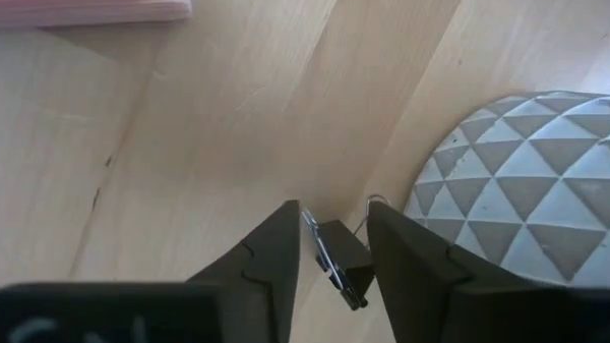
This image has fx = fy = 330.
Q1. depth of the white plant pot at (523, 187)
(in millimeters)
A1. 112 mm.

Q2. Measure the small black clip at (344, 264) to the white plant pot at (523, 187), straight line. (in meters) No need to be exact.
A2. 0.07 m.

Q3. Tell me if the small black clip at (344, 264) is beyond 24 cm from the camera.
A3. Nope.

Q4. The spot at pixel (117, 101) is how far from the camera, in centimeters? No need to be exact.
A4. 9 cm.

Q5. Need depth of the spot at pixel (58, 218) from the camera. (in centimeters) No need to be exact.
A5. 10 cm.

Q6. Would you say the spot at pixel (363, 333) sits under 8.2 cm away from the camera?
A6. Nope.

